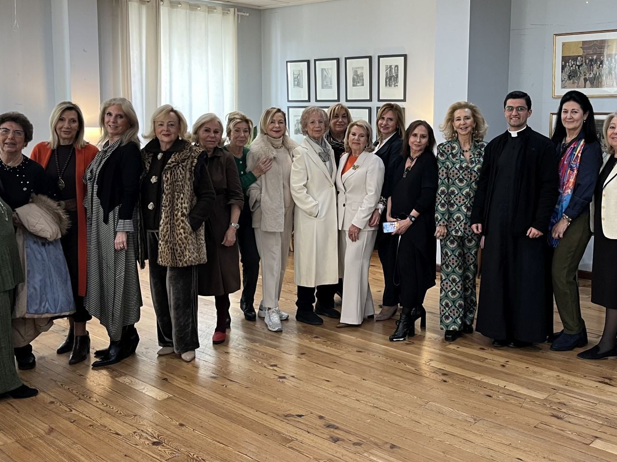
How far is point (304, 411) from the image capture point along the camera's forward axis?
11.8ft

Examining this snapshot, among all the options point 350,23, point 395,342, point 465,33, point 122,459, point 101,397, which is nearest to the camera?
point 122,459

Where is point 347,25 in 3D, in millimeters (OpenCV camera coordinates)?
(467, -2470, 8422)

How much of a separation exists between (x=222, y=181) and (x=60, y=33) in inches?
159

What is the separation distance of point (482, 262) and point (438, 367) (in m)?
0.80

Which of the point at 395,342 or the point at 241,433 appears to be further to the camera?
the point at 395,342

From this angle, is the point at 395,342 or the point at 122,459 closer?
the point at 122,459

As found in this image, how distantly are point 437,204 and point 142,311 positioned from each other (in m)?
2.43

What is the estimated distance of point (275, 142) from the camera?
4.87 m

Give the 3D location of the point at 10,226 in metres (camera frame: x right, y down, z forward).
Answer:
(-1.52, -0.02, 3.72)

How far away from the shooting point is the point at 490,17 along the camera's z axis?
21.7 feet

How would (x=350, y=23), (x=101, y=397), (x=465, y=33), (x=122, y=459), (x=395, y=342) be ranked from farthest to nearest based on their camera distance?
1. (x=350, y=23)
2. (x=465, y=33)
3. (x=395, y=342)
4. (x=101, y=397)
5. (x=122, y=459)

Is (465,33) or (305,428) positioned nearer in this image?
(305,428)

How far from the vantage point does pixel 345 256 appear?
4.91m

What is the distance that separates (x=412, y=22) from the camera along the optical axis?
7.77 metres

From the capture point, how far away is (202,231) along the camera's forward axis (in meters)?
4.19

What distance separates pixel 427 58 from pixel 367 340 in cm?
408

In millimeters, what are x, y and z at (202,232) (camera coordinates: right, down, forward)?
(-618, 9, 4178)

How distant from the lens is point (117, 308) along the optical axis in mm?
4223

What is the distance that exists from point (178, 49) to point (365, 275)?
191 inches

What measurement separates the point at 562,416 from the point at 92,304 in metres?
2.67

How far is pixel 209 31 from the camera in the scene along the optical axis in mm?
8875

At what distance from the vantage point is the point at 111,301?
13.8 ft
